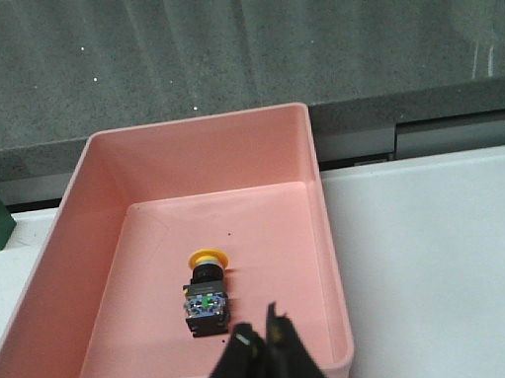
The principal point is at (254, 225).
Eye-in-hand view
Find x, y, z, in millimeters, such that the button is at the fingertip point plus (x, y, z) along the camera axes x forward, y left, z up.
315, 45, -28
